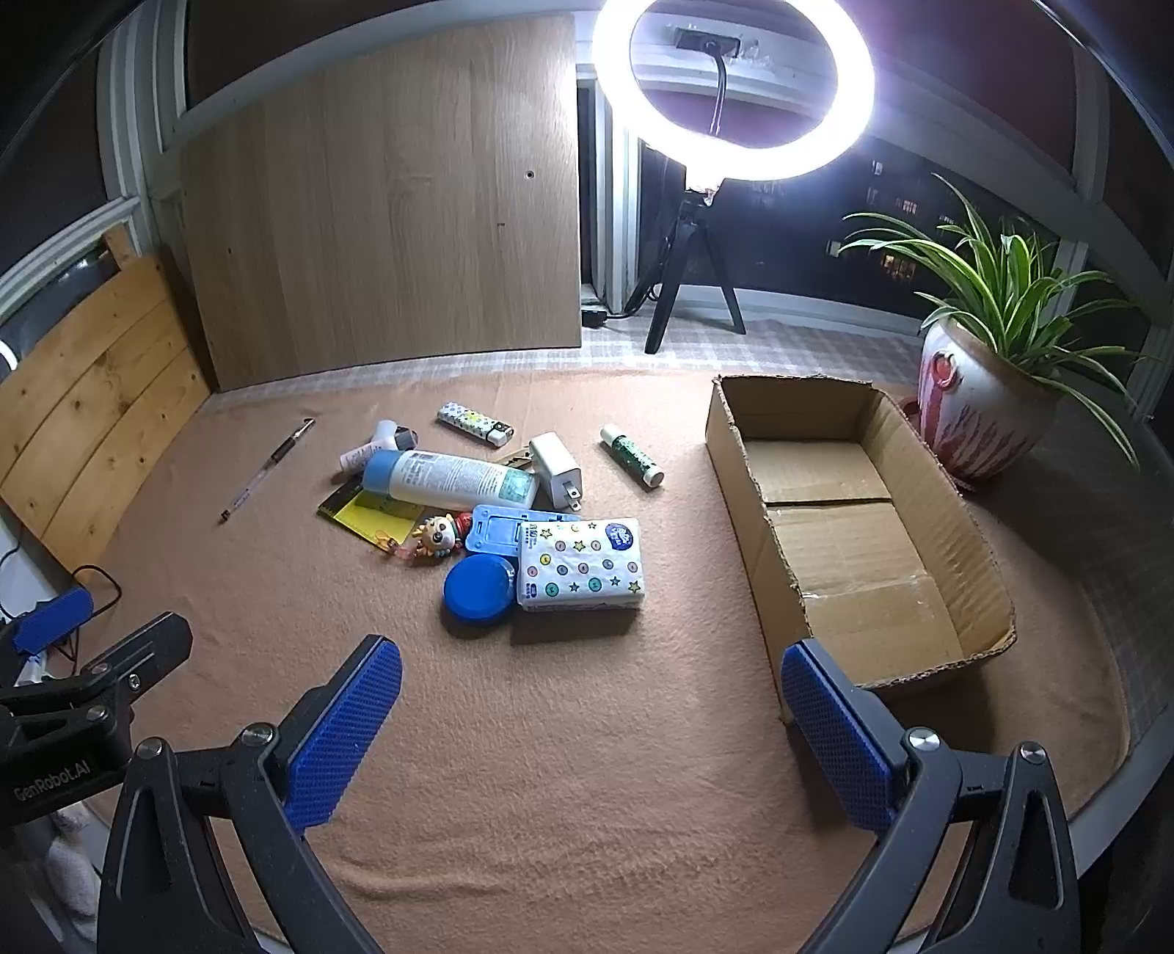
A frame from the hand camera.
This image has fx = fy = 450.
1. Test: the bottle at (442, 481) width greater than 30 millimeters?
Yes
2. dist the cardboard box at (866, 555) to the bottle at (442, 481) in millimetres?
328
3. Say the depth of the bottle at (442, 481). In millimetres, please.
328
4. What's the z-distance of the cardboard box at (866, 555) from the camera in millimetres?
297
